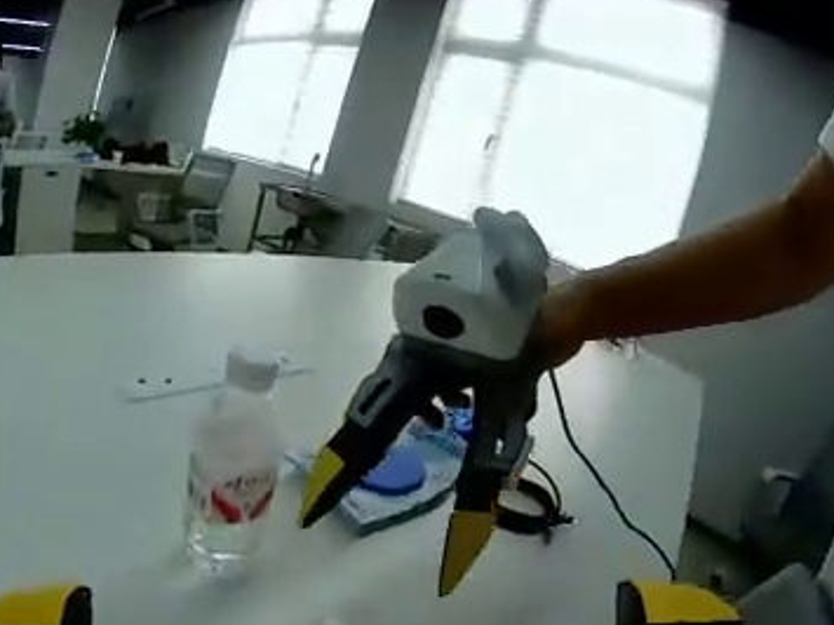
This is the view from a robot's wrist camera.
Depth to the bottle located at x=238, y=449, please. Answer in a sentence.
In camera coordinates, the bottle located at x=238, y=449 has a depth of 29.4cm.
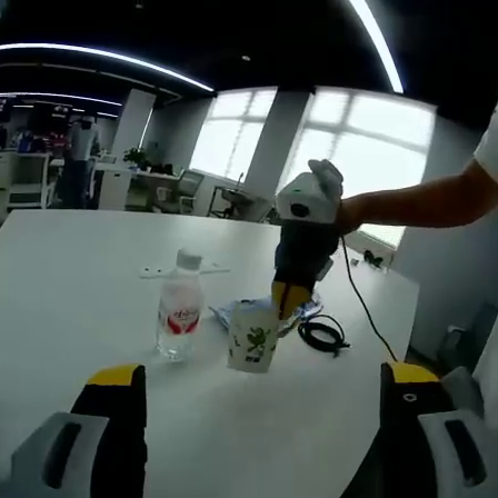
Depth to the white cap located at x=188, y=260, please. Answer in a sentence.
In camera coordinates, the white cap located at x=188, y=260 has a depth of 27.6cm.
